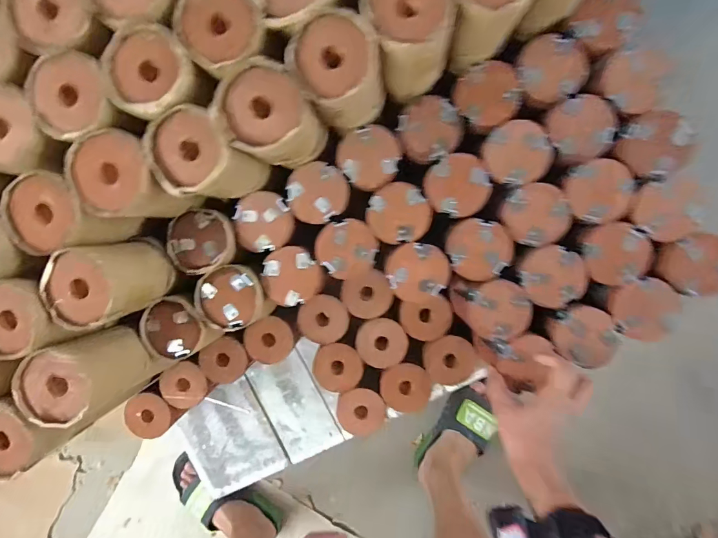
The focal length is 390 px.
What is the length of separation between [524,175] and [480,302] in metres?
0.164

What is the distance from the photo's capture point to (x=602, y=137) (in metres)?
0.468

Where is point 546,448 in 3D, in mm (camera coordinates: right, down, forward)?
(201, 191, 428)

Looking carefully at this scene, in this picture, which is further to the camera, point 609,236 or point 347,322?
point 347,322

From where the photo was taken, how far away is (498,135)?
1.565 ft

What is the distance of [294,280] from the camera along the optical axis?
508 mm

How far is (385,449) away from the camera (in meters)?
1.042

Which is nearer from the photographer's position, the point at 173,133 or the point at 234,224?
the point at 173,133

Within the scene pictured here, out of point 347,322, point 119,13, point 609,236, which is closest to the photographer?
point 119,13

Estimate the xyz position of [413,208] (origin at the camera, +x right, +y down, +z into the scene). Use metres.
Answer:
(0.069, -0.077, 0.491)

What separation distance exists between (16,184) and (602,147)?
0.652m

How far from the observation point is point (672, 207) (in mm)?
473

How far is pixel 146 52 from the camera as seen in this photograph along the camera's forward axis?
37.5 cm

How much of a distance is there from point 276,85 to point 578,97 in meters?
0.366

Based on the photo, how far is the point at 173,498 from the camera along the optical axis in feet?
2.937

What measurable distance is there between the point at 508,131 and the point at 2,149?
557mm

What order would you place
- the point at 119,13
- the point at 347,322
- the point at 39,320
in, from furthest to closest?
the point at 347,322
the point at 39,320
the point at 119,13

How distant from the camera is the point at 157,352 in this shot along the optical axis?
51.9 cm

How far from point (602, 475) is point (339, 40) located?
1.043 meters

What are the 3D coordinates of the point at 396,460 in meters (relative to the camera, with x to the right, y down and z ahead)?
(0.098, 0.499, 1.037)

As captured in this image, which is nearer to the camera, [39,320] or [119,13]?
[119,13]

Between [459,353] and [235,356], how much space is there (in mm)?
354

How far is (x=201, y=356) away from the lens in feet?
2.027
